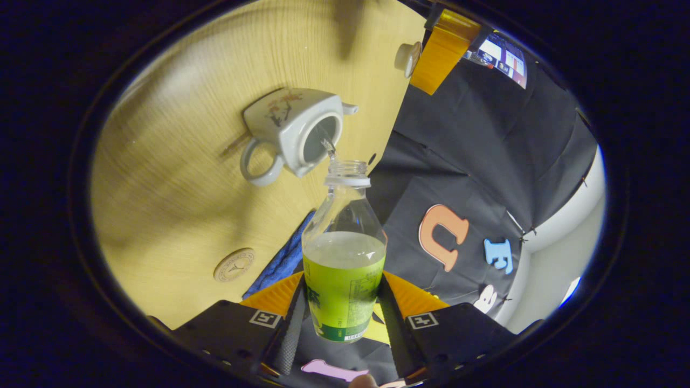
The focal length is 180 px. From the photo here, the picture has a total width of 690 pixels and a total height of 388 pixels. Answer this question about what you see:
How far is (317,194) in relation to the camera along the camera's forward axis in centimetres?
43.3

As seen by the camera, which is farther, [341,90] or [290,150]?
[341,90]

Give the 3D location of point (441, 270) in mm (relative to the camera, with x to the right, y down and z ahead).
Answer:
(446, 385, 658)

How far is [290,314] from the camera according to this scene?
7.2 centimetres

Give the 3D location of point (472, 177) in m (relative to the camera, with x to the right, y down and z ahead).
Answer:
(0.823, -0.157, 0.908)

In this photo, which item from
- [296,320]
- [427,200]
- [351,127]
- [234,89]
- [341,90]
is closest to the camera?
[296,320]

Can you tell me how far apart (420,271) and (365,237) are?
2.290ft

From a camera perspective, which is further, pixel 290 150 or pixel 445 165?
pixel 445 165

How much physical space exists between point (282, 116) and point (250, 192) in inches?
5.86

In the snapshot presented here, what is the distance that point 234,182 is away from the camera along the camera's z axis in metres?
0.174

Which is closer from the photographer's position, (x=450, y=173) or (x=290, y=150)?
(x=290, y=150)

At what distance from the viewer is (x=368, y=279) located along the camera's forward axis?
104mm

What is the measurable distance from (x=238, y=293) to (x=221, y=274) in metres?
0.193

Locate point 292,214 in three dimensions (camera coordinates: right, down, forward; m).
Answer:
(-0.122, 0.040, 0.374)

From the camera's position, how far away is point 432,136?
84.4cm

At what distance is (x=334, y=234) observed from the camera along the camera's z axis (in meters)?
0.106

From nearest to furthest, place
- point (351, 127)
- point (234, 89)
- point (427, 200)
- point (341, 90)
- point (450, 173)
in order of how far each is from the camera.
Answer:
point (234, 89) → point (341, 90) → point (351, 127) → point (427, 200) → point (450, 173)

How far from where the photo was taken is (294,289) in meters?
0.104

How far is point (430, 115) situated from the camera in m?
0.732

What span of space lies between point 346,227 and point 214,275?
311 mm

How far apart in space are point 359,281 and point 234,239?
0.227m

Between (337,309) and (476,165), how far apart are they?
1.118 metres

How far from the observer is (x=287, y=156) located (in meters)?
0.122
